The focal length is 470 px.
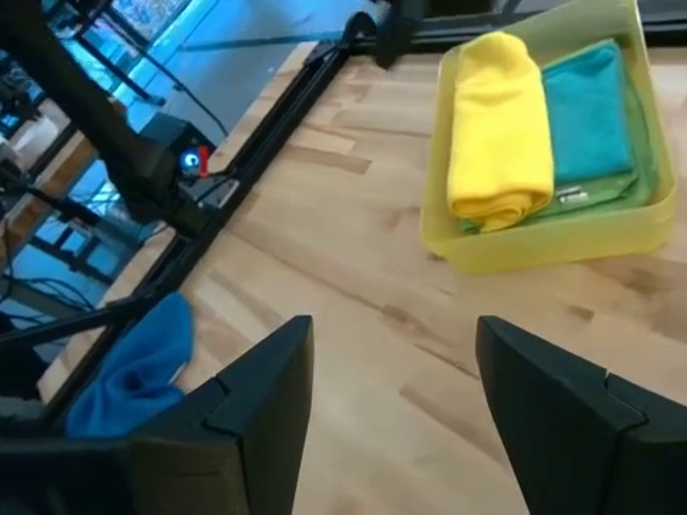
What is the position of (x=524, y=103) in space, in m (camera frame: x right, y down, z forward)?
(0.164, -0.139, 0.416)

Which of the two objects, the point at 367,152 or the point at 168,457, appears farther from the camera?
the point at 367,152

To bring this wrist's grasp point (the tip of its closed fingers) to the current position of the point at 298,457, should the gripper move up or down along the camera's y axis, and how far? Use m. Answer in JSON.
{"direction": "down", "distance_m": 0.020}

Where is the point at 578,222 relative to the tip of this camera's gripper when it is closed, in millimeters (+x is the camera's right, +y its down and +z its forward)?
(150, -43, 211)

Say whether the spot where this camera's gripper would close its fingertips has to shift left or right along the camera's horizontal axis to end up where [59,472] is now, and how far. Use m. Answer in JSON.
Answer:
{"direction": "left", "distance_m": 0.036}

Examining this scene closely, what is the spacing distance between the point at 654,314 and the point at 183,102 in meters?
3.793

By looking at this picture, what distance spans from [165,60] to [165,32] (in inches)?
9.02

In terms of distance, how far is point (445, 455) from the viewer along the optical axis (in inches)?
13.87

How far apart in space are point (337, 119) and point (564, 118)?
14.00 inches

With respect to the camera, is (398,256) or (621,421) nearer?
(621,421)

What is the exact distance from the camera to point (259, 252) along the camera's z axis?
2.057ft

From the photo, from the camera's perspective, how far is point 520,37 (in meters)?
0.467

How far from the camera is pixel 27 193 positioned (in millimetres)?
1431

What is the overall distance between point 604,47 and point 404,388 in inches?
14.38

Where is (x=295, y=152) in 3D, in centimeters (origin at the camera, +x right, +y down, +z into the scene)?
(-7.2, -15.9, 71.0)

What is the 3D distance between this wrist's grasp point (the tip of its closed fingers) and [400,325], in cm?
33.4

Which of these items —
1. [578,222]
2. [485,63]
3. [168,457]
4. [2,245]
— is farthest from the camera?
[2,245]

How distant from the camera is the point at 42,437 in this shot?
2.080 ft

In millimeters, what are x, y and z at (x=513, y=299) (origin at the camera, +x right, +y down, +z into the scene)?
(142, 35, 386)

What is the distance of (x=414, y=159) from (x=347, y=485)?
13.91 inches

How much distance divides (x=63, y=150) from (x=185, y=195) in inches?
43.42

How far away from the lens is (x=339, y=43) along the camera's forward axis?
75.4cm

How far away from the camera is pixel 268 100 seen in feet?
2.667

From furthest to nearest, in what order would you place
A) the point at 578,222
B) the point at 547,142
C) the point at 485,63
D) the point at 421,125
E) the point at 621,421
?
the point at 421,125 > the point at 485,63 > the point at 547,142 > the point at 578,222 > the point at 621,421

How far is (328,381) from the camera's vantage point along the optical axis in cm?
45.2

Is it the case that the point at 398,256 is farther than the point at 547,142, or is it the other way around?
the point at 398,256

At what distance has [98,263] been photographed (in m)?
2.924
